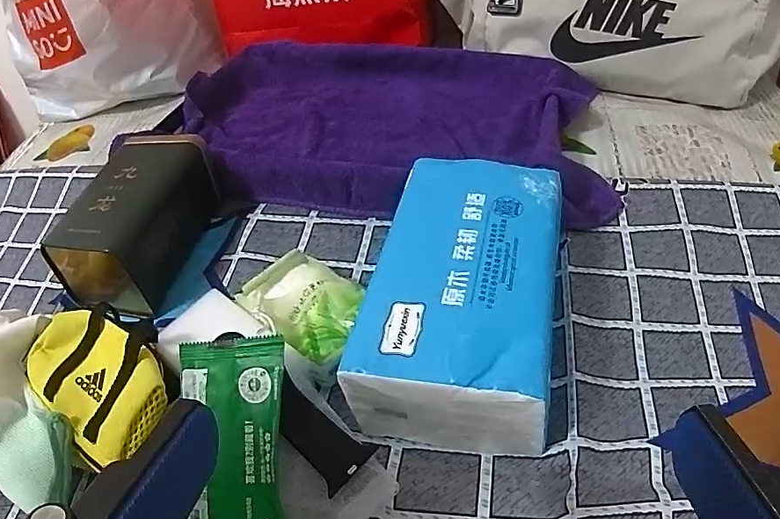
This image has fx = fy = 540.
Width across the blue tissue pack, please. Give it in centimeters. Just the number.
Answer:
8.5
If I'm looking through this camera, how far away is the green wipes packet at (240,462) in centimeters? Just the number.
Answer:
21.2
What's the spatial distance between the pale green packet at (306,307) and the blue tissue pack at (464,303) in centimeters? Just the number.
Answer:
10.2
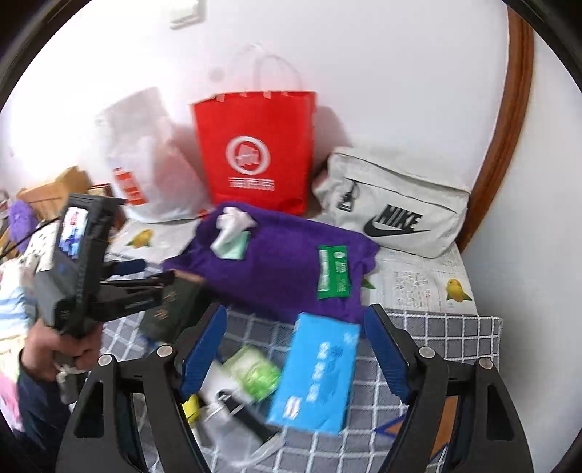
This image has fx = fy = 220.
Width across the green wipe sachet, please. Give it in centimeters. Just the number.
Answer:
5.4
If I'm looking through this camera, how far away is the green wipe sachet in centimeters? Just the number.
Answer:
40.5
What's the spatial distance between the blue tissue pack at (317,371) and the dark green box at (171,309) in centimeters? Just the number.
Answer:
22.3
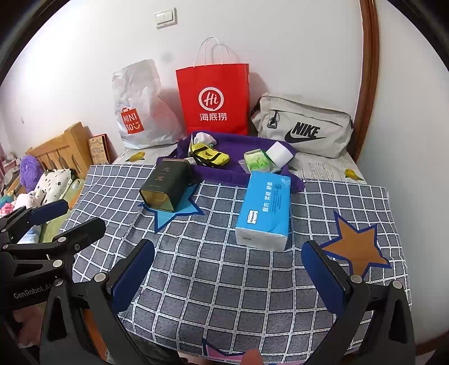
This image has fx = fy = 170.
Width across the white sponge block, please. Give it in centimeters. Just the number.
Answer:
5.1
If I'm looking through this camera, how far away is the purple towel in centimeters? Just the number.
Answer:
41.3
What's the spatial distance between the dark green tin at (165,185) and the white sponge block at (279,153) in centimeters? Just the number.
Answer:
28.7
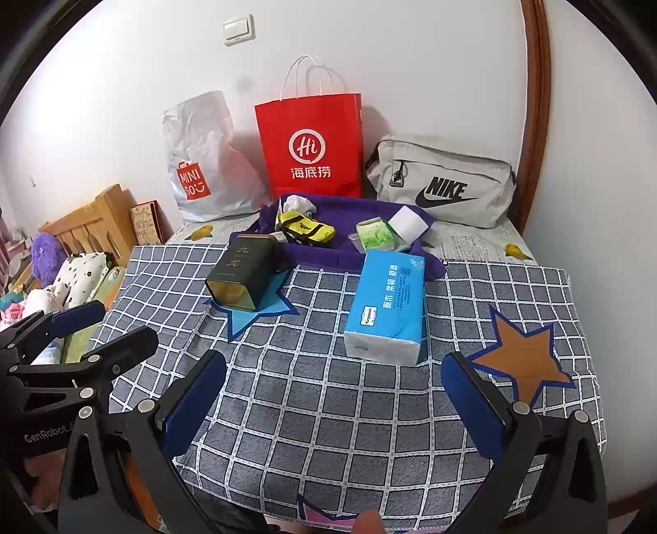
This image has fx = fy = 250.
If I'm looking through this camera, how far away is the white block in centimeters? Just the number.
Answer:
42.4
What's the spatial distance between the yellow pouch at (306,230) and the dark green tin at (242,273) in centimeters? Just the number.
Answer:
16.7
